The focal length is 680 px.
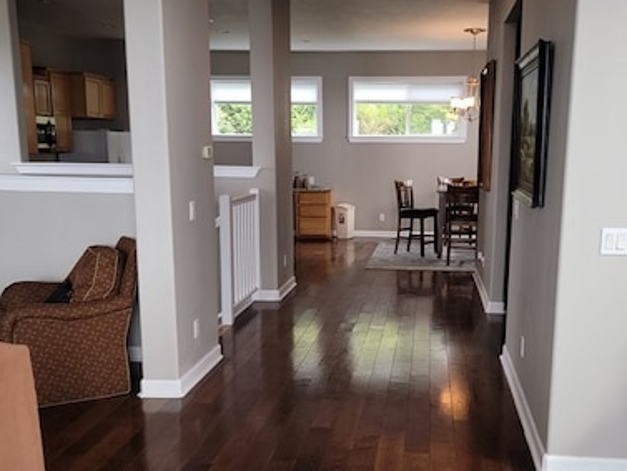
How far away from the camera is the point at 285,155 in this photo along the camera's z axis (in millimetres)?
6457

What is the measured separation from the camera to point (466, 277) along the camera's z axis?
7.48m

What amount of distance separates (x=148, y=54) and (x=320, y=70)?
735 cm

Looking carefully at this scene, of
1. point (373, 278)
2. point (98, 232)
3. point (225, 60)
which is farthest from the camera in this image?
point (225, 60)

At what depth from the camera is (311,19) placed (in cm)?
803

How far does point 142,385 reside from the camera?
12.8 feet

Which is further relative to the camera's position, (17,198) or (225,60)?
(225,60)

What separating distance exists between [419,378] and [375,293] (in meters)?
2.53

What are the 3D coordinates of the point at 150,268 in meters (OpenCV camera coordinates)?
(-0.91, 0.19, 3.83)

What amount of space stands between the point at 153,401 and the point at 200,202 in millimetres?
1242

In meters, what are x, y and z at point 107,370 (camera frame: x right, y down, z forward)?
(-1.16, 0.77, 3.86)

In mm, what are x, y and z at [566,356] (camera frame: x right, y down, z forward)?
(1049, 504, 2734)

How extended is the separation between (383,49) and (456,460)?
27.5 feet

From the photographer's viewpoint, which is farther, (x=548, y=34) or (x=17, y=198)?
(x=17, y=198)

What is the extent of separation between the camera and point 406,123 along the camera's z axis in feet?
35.1

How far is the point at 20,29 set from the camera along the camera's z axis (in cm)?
845

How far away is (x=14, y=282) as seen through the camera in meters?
4.39

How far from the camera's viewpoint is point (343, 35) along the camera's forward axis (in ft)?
30.2

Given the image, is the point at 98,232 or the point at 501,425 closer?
the point at 501,425

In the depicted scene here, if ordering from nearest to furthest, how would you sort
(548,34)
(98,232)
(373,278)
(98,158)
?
(548,34) < (98,232) < (373,278) < (98,158)

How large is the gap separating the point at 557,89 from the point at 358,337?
8.92 ft

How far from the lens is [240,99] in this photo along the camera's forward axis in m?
11.1

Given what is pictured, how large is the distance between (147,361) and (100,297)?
1.48ft
